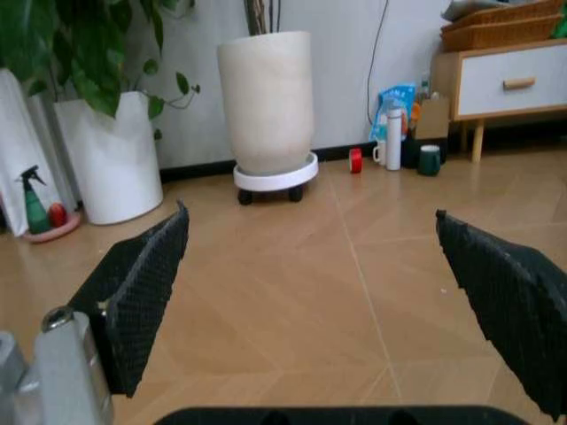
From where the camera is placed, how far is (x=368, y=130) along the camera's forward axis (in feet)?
5.366

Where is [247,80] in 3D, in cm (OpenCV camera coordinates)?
(-12.9, -38.4, 107.9)

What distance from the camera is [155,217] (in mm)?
1317

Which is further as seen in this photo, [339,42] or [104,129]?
[339,42]

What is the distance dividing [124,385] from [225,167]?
168.4 cm

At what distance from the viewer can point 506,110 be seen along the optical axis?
4.150 ft

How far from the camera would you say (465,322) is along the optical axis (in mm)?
601

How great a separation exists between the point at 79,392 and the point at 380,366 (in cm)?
56.7

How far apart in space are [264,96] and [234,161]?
67.0 cm

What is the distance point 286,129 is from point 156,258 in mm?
1073

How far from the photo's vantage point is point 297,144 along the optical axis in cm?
117.3

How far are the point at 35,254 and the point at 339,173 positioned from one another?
53.43 inches

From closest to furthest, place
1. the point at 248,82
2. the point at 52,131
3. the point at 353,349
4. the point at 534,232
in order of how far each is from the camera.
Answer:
the point at 353,349 → the point at 534,232 → the point at 248,82 → the point at 52,131

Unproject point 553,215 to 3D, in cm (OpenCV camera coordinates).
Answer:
(86.5, 0.1, 90.1)

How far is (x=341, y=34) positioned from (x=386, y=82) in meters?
0.318

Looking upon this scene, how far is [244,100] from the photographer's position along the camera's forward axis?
43.48 inches

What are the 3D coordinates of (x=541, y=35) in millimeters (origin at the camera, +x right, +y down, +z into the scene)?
(1119, -580, 1220)

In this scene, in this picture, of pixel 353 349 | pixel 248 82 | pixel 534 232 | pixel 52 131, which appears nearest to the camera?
pixel 353 349

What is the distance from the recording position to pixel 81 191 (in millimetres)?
1270

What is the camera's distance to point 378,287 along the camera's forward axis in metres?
0.729

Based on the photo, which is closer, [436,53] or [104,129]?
[104,129]

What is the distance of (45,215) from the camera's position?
125.5 centimetres
